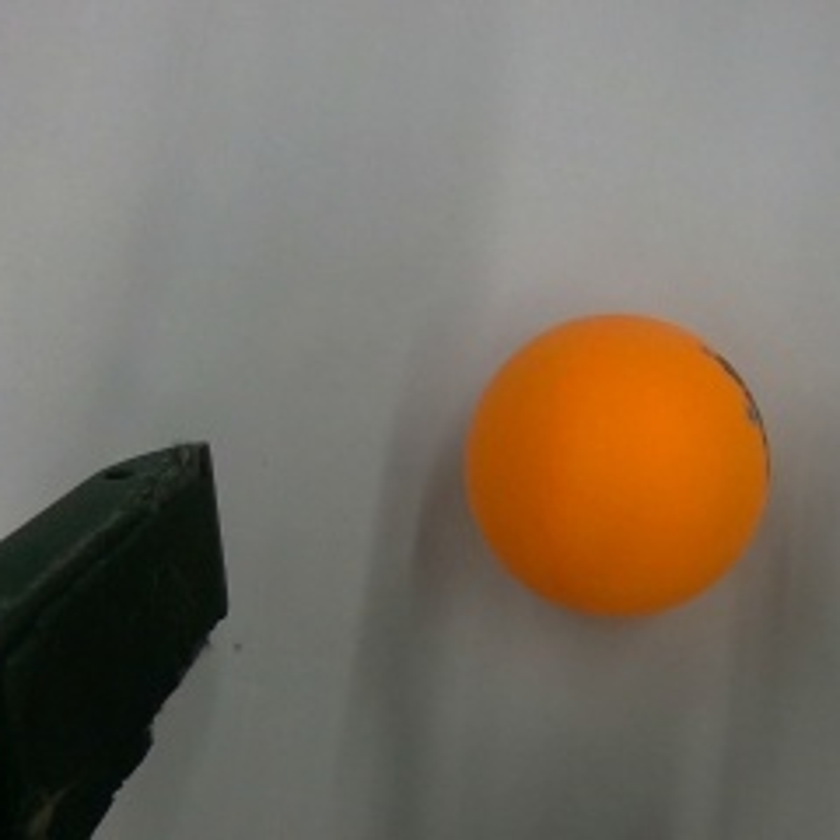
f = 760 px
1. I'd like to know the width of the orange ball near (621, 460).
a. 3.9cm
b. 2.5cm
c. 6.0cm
a
